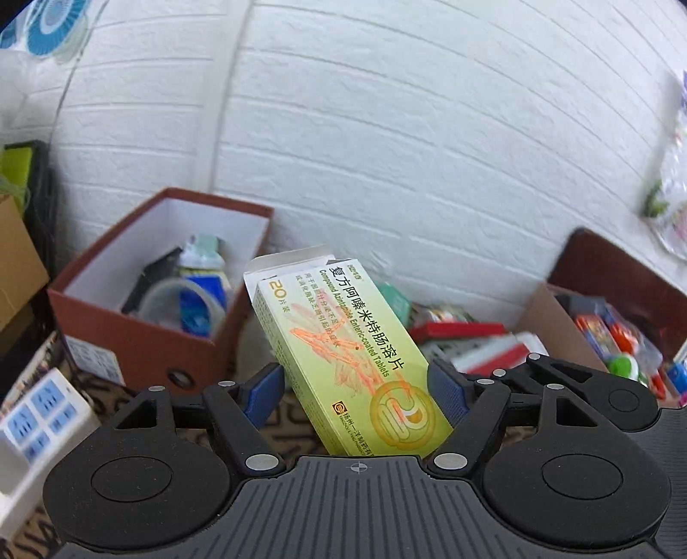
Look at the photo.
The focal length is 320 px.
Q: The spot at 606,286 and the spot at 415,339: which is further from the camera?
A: spot at 606,286
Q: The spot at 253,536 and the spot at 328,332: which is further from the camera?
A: spot at 328,332
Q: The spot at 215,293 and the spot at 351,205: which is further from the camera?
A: spot at 351,205
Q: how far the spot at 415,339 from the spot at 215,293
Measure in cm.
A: 24
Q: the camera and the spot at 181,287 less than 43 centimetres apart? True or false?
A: true
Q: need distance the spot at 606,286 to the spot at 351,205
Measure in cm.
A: 58
